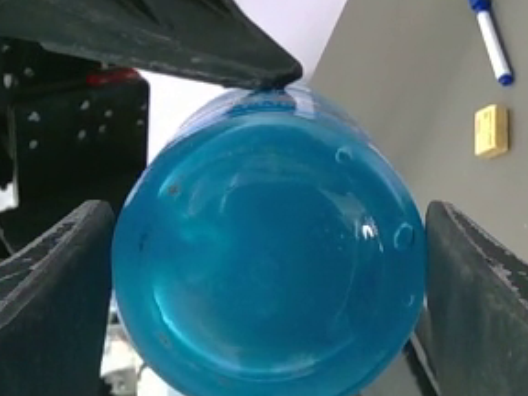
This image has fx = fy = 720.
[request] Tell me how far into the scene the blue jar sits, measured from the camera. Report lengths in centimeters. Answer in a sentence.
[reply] It's 14.1 cm away.
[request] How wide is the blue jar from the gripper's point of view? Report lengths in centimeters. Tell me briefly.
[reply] 6.3 cm, roughly.
